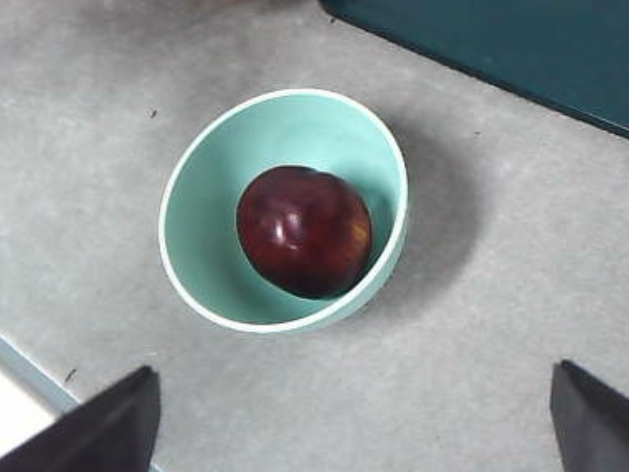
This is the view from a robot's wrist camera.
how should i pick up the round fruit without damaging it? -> gently, with a light grip
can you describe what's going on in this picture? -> a light teal container with a pale rim sits on a mottled grey surface, with a shiny dark red, fruit-like object inside it. part of a flat dark teal object shows at the top right, and dark gripper fingers poke in at the bottom corners.
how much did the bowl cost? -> i can't tell its price from a photo.
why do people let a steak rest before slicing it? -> resting helps the meat hold on to its juices instead of losing them when it's cut.
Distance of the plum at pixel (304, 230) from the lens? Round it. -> approx. 13 inches
